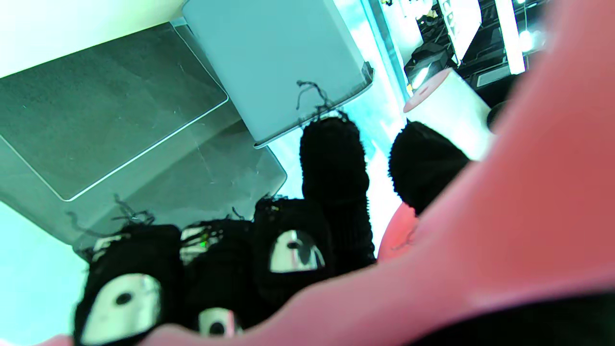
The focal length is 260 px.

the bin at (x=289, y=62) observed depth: 39 cm.
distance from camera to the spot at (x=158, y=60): 47 cm.
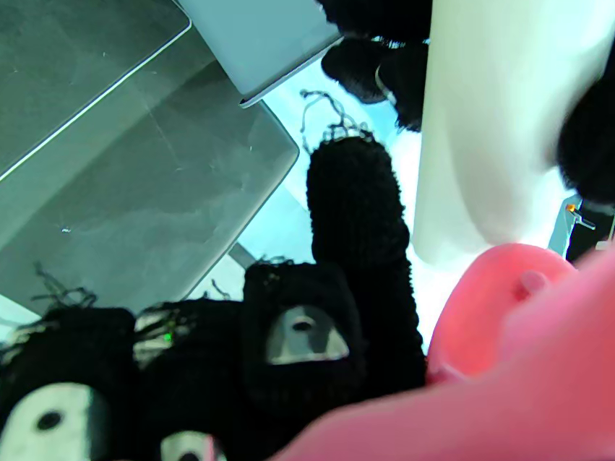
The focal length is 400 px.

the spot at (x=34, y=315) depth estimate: 38 cm.
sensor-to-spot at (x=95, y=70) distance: 43 cm.
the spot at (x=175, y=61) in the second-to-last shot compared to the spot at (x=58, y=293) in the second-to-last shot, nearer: The spot at (x=58, y=293) in the second-to-last shot.
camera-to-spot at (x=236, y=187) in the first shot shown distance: 51 cm.
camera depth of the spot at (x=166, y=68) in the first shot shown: 48 cm.
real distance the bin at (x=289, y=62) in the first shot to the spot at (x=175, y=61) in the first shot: 24 cm.
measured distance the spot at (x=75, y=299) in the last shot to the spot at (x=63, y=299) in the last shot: 1 cm.
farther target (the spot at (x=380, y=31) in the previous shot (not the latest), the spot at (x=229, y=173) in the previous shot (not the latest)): The spot at (x=380, y=31) in the previous shot (not the latest).
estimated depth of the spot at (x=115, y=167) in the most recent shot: 43 cm.
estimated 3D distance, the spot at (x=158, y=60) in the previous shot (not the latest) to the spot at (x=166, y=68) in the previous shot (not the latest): 2 cm.
